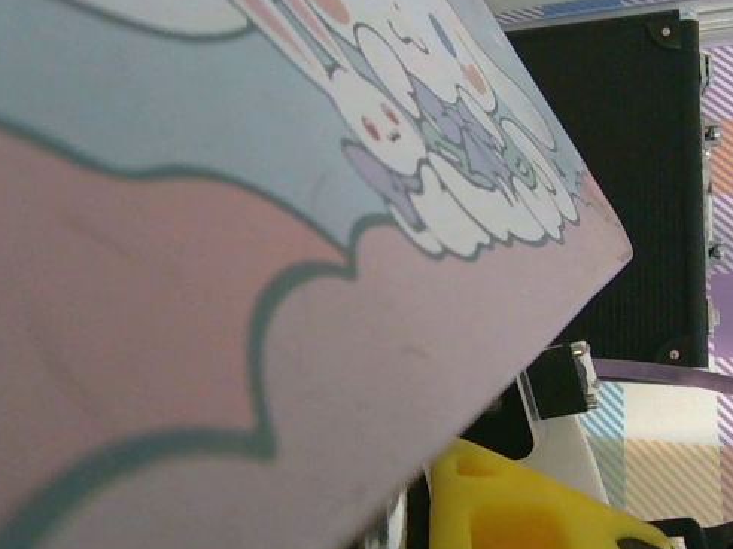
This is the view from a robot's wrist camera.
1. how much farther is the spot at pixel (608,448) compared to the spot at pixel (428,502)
53.6 centimeters
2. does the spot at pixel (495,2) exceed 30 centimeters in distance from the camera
yes
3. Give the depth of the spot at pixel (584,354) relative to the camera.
20.3 centimeters
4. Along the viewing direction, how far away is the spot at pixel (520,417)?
19.2 centimeters
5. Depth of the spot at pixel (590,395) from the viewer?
19.8 centimeters
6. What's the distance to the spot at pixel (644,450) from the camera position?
59.6 centimeters
